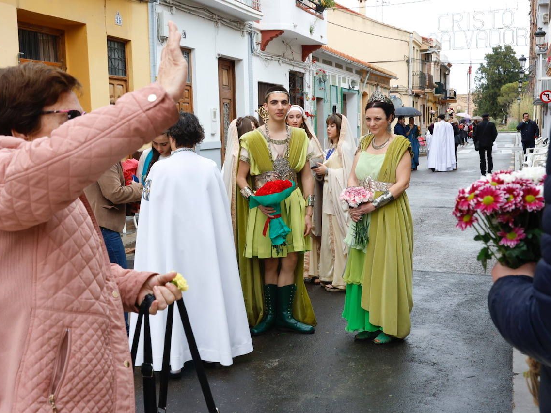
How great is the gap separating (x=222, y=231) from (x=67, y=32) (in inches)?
321

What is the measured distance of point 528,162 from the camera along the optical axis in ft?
32.2

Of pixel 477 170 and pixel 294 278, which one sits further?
pixel 477 170

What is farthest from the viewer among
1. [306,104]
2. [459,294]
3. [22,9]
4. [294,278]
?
[306,104]

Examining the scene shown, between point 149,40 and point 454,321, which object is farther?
point 149,40

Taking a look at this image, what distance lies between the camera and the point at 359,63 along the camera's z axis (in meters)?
29.7

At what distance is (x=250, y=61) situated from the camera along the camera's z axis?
59.5 ft

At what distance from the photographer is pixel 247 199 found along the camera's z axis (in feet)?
18.1

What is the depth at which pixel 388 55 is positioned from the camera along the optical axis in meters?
47.5

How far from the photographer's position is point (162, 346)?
179 inches

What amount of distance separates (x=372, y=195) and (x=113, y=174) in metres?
2.10

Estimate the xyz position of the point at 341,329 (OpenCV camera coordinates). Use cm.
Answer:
(60, 113, 566)

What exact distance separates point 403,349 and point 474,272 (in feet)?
9.82

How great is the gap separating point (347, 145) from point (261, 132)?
203cm

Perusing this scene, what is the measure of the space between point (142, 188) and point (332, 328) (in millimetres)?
2160

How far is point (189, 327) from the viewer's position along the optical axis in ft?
7.75

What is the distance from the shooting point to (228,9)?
52.2ft

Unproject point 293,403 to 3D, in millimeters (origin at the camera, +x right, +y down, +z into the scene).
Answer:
(120, 1321, 4155)

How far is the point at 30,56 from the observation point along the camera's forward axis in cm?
1039

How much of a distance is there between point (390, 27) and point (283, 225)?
145 ft

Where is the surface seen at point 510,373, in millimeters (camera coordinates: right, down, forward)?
(1728, 1232, 4584)

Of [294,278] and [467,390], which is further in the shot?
[294,278]

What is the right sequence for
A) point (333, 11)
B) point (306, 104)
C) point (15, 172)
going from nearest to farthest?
point (15, 172) < point (306, 104) < point (333, 11)
